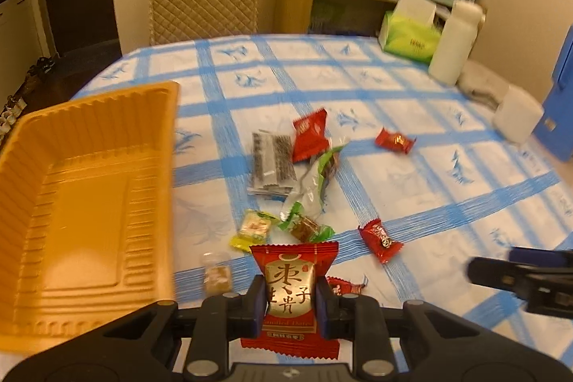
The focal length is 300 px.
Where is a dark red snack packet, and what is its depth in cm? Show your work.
Pixel: (383, 247)
Endpoints: (365, 224), (394, 255)
Apparent size = sqrt((394 - 365)**2 + (255 - 224)**2) = 42 px
True size ~ 3.9 cm
Distance = focal length * true size / apparent size = 300 * 3.9 / 42 = 27.9 cm
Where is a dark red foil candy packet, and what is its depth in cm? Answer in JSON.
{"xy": [397, 143], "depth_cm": 34.6}
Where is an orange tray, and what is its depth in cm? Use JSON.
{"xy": [74, 208], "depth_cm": 25.6}
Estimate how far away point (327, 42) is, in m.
0.567
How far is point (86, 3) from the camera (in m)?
1.771
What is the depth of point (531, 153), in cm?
42.8
